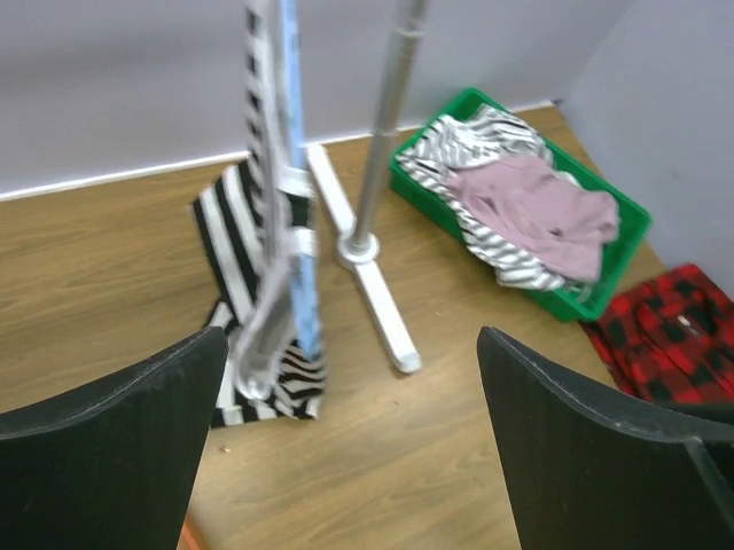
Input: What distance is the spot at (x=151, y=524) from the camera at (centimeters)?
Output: 10.0cm
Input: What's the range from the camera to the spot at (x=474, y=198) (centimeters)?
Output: 64.6cm
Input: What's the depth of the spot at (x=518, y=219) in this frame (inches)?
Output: 26.6in
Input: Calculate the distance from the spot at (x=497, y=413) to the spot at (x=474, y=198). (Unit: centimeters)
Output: 55.0cm
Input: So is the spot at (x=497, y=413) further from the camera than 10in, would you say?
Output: no
